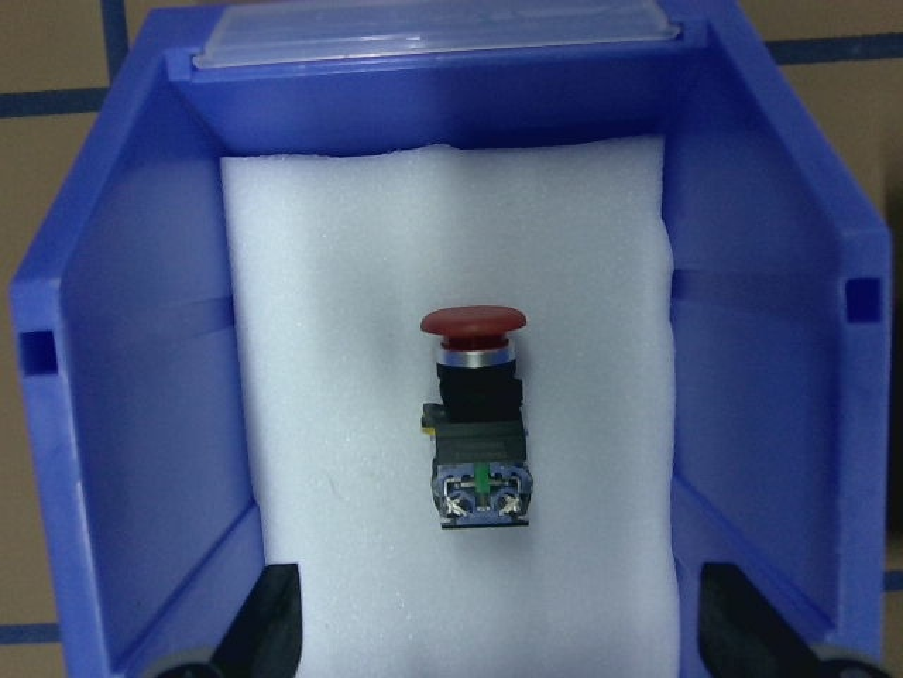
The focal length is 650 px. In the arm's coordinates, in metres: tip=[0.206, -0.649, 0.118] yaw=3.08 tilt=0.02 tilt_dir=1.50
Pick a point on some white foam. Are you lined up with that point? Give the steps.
White foam: pixel (323, 310)
Where the gripper would land: (489, 474)
Gap right in the image ≈ -0.064 m
Gap up in the image ≈ 0.058 m
Image right, in the arm's axes = (cos(yaw), sin(yaw)) = (cos(3.08), sin(3.08)) = (-0.998, 0.062)
Image up, in the arm's axes = (-sin(yaw), cos(yaw)) = (-0.062, -0.998)
Move = gap right × image right + gap up × image up = -0.064 × (-0.998, 0.062) + 0.058 × (-0.062, -0.998) = (0.060, -0.062) m
Goal = tip + move = (0.206, -0.649) + (0.060, -0.062) = (0.266, -0.711) m
Length of the move = √(0.060² + (-0.062)²) = 0.086 m
Lined up (within 0.02 m)? 0.086 ≥ 0.02, so no
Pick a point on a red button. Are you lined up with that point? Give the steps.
Red button: pixel (479, 410)
Where the gripper would land: (489, 474)
Gap right in the image ≈ -0.003 m
Gap up in the image ≈ 0.023 m
Image right, in the arm's axes = (cos(yaw), sin(yaw)) = (cos(3.08), sin(3.08)) = (-0.998, 0.062)
Image up, in the arm's axes = (-sin(yaw), cos(yaw)) = (-0.062, -0.998)
Move = gap right × image right + gap up × image up = -0.003 × (-0.998, 0.062) + 0.023 × (-0.062, -0.998) = (0.002, -0.023) m
Goal = tip + move = (0.206, -0.649) + (0.002, -0.023) = (0.208, -0.672) m
Length of the move = √(0.002² + (-0.023)²) = 0.023 m
Lined up (within 0.02 m)? 0.023 ≥ 0.02, so no
